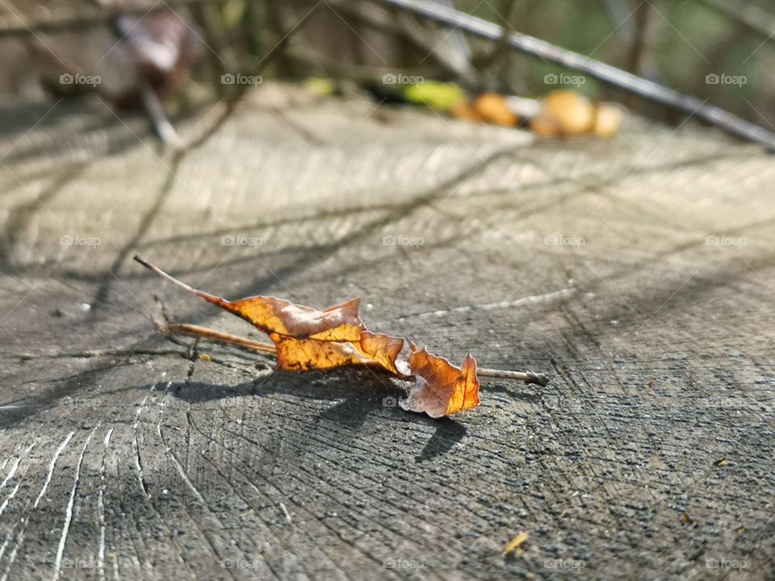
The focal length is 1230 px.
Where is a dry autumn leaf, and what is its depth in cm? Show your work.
Position in the image: (348, 349)
Opposite edges: (135, 259), (545, 382)
Size in pixels = sqrt((545 - 135)^2 + (382 - 259)^2) = 428 px
Actual size: about 8.5 cm
Distance = focal length * actual size / size in pixels = 1230 * 8.5 / 428 = 24.4 cm
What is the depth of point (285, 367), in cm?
24.5
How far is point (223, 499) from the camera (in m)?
0.21
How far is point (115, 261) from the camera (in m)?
0.29
